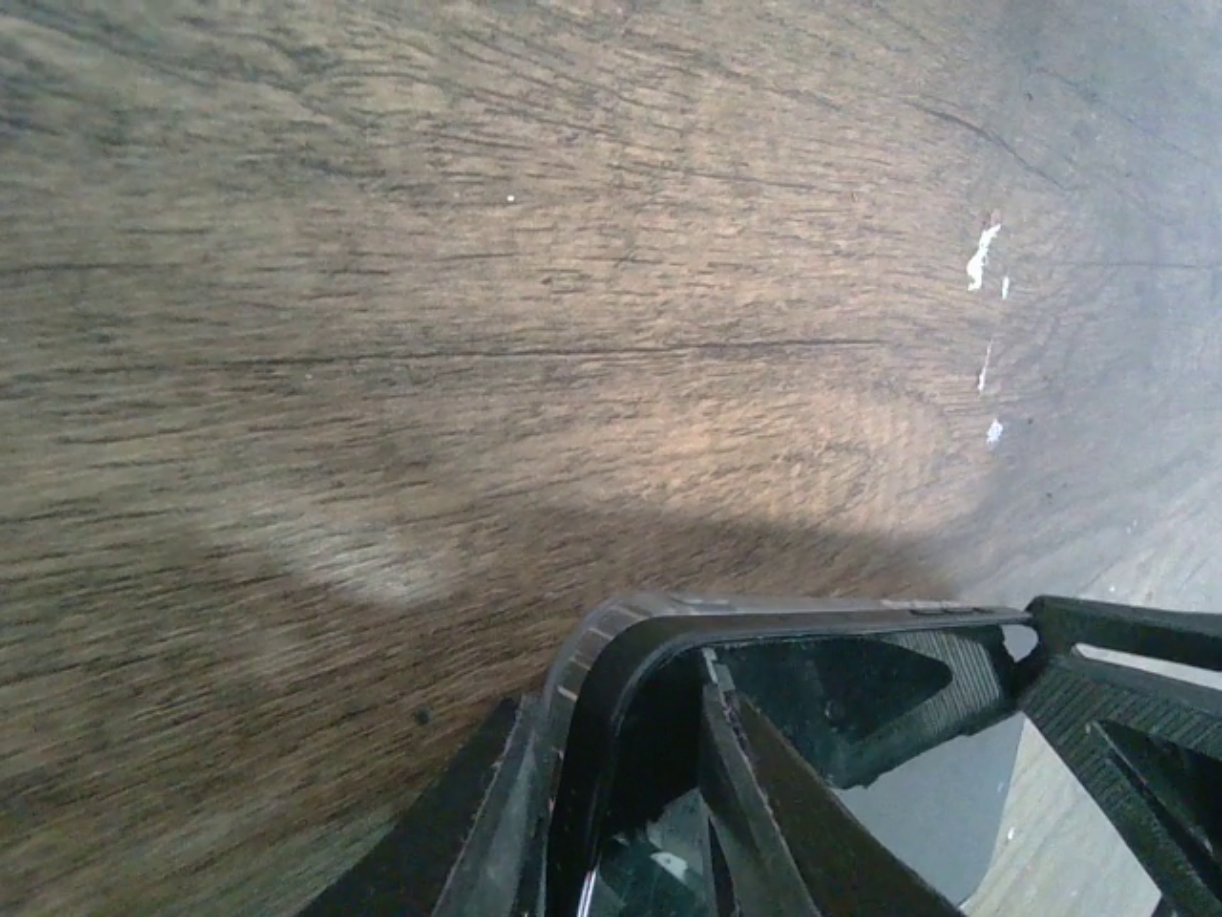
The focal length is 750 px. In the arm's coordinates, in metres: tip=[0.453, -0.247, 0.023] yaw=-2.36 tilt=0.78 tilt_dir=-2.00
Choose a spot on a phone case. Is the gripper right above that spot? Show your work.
Phone case: at (652, 631)
Where the gripper would land: (623, 737)
Gap right in the image ≈ 0.004 m
Gap up in the image ≈ 0.014 m
Image right, in the arm's axes = (cos(yaw), sin(yaw)) = (cos(-2.36), sin(-2.36)) = (-0.710, -0.704)
Image up, in the arm's axes = (-sin(yaw), cos(yaw)) = (0.704, -0.710)
Move = gap right × image right + gap up × image up = 0.004 × (-0.710, -0.704) + 0.014 × (0.704, -0.710) = (0.007, -0.013) m
Goal = tip + move = (0.453, -0.247) + (0.007, -0.013) = (0.460, -0.260) m
Distance to move = √(0.007² + (-0.013)²) = 0.015 m
Lined up (within 0.02 m)? 0.015 < 0.02, so yes
